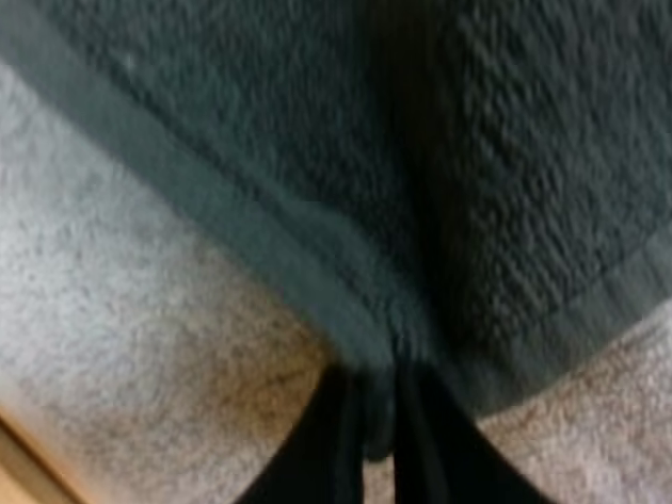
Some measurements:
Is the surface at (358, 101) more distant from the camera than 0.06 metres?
yes
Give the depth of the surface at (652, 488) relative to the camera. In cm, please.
12.4 centimetres
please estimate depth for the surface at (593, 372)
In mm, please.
118 millimetres
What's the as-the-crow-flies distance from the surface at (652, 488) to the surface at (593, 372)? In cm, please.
2.8 centimetres
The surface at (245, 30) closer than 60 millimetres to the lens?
no
